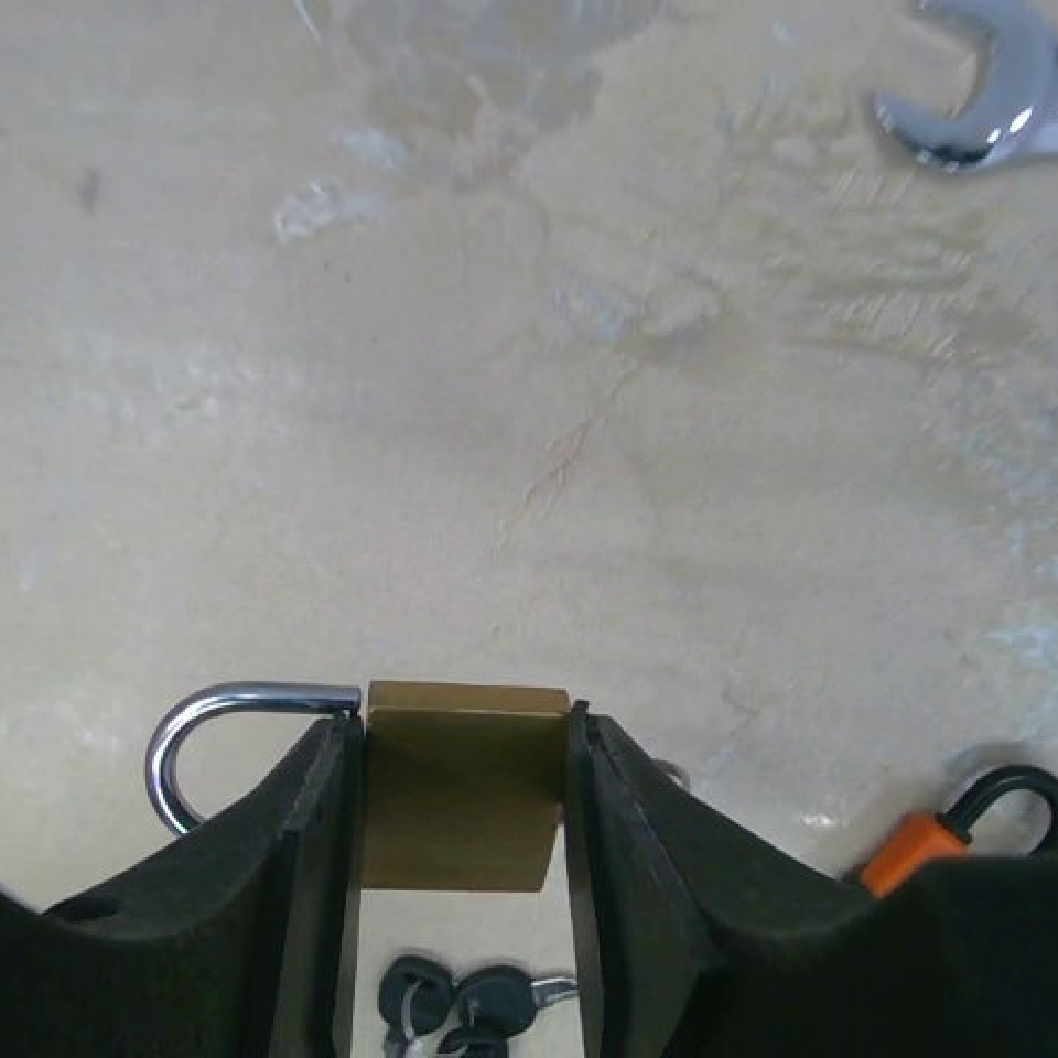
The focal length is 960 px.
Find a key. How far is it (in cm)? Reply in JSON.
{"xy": [415, 981], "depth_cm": 28.5}
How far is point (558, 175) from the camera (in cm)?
25.1
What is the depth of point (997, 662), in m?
0.265
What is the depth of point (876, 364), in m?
0.254
